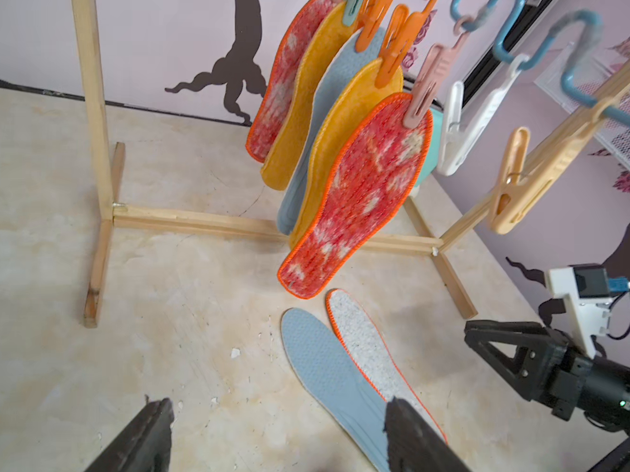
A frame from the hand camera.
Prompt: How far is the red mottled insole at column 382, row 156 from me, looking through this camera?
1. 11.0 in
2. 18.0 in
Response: 1

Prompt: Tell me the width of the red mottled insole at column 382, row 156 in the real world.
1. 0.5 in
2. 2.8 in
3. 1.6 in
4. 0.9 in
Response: 2

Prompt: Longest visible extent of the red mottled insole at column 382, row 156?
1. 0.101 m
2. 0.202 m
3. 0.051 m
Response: 2

